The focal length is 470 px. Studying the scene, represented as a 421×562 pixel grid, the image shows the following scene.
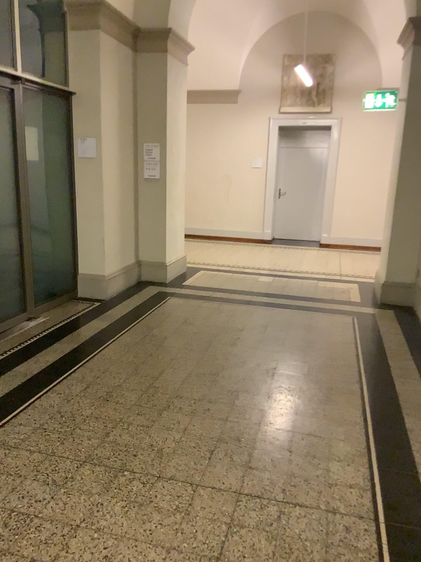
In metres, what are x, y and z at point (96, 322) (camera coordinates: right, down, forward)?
(-1.06, 0.45, 4.38)

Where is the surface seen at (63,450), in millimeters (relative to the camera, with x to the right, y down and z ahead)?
(-764, 916, 2439)

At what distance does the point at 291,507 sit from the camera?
6.85 ft

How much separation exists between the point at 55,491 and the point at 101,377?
1195mm

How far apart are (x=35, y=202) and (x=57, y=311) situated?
1092 millimetres

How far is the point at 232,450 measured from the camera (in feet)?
8.21

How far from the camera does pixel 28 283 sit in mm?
4465

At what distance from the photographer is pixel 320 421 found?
111 inches

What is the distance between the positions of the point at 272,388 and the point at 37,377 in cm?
163

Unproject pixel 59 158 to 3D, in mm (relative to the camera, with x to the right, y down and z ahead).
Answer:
(-1554, -1205, 4816)

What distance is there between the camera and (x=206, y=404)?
9.79 ft

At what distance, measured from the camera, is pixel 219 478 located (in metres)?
2.27

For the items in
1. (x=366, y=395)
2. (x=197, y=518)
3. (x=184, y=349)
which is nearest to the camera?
(x=197, y=518)

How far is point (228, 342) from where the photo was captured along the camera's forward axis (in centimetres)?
402

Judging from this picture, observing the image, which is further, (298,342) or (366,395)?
(298,342)

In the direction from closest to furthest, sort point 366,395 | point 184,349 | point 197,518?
1. point 197,518
2. point 366,395
3. point 184,349

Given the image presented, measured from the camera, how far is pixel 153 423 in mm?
2727

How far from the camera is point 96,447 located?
247 cm

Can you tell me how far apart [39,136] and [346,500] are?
13.1ft

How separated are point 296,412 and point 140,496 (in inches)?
45.9

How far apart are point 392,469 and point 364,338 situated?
1.91 meters
